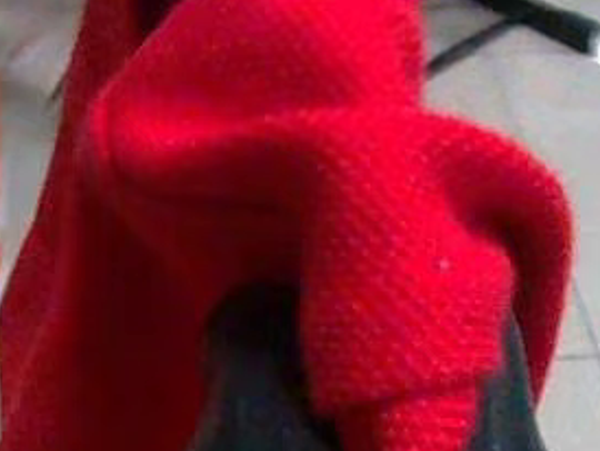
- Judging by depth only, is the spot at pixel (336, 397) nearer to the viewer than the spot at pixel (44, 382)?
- yep
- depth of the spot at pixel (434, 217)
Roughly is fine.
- ~7 centimeters
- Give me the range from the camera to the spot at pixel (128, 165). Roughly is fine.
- ~9 centimeters
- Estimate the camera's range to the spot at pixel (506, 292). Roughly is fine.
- ~7 centimeters
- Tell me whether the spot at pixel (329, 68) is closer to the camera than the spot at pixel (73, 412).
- yep
